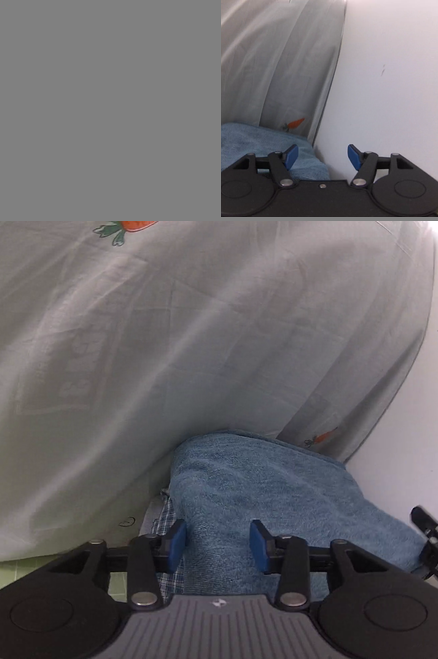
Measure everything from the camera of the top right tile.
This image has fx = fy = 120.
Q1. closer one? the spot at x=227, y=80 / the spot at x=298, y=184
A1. the spot at x=298, y=184

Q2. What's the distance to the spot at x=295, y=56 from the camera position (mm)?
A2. 266 mm

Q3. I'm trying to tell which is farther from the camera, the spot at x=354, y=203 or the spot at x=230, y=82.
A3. the spot at x=230, y=82

